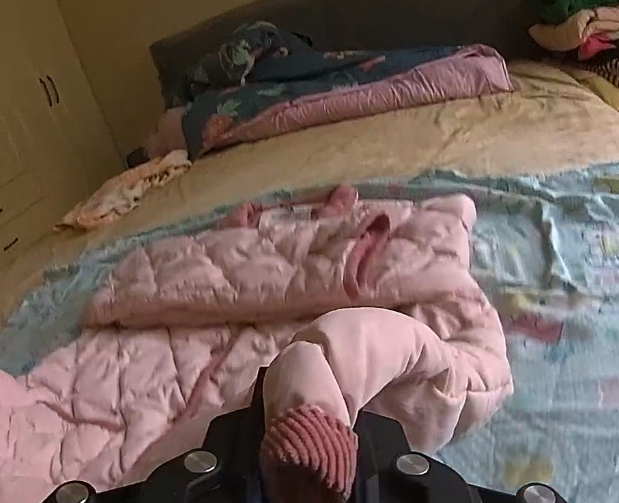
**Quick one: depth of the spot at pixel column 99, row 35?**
Around 243.2 centimetres

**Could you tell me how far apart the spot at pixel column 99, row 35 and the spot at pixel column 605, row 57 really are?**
Around 299.7 centimetres

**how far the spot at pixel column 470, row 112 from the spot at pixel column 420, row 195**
Around 55.2 centimetres

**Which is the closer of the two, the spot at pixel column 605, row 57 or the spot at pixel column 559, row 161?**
The spot at pixel column 559, row 161

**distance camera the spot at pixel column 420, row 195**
Around 65.3 centimetres

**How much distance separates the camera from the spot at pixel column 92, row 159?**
Around 270.6 centimetres

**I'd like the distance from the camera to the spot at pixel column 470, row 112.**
Around 104.2 centimetres

